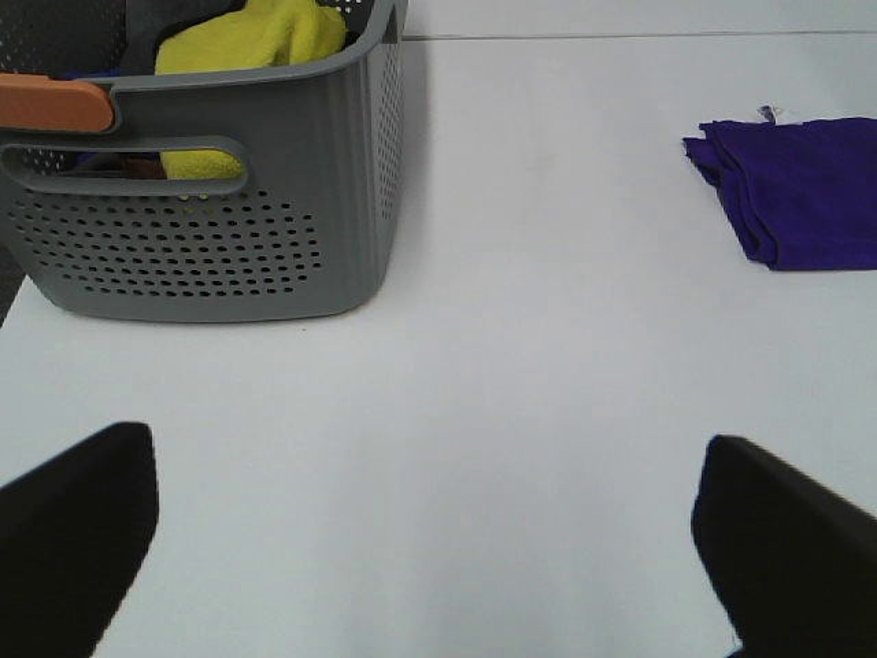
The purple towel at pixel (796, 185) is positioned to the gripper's right.
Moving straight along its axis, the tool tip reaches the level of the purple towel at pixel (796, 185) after 35.6 cm.
